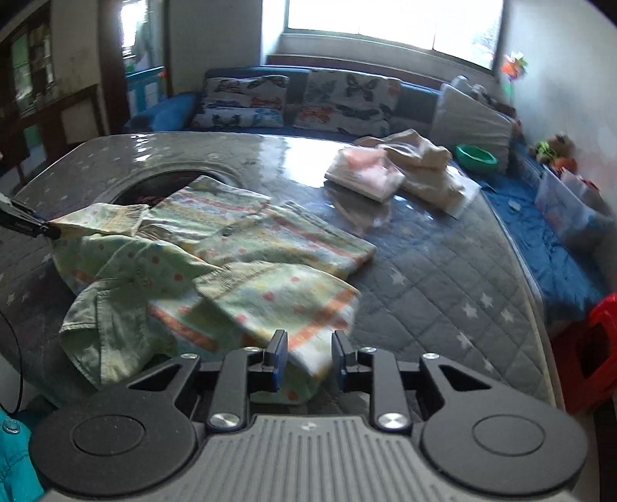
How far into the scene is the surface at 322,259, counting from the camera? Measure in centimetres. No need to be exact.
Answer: 35 centimetres
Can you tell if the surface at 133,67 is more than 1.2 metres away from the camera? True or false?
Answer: true
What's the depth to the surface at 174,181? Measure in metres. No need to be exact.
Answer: 0.50 metres
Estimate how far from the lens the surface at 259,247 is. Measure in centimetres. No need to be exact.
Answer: 36 centimetres
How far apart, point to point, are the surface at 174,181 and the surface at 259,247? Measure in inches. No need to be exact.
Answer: 11 inches
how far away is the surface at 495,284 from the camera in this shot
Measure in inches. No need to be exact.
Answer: 14 inches
